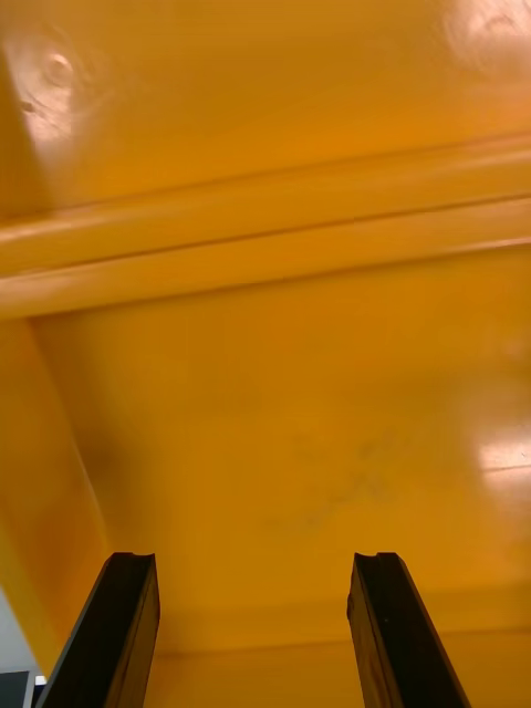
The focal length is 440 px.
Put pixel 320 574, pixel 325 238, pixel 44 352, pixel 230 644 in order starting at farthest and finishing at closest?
pixel 230 644 > pixel 320 574 > pixel 44 352 > pixel 325 238

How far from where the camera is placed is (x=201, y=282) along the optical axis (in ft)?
0.49

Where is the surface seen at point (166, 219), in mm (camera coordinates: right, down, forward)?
(-29, -44, 142)

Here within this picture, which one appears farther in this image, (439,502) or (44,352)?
(439,502)

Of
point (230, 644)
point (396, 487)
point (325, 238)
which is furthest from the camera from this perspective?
point (230, 644)

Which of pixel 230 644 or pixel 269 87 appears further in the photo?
pixel 230 644

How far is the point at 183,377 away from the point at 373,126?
0.15 m

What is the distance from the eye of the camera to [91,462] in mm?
252

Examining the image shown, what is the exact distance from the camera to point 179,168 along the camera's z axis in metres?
0.20

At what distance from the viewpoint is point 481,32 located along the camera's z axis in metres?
0.17

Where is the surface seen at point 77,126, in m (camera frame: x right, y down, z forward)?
(-0.078, -0.100, 0.190)

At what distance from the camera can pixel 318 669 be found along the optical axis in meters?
0.29

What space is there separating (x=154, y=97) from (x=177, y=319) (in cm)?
9.9

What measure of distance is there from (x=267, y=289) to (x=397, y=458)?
12.2 centimetres

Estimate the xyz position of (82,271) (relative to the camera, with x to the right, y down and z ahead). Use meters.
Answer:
(-0.059, -0.028, 0.148)

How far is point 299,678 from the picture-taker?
0.943ft

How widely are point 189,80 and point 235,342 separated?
0.12 m

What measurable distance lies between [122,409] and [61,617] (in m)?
0.10

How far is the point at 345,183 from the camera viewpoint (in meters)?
0.14

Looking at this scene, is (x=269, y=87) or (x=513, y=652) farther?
(x=513, y=652)

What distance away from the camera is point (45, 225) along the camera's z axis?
14.6 cm

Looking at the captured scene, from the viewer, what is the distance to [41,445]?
0.21 m
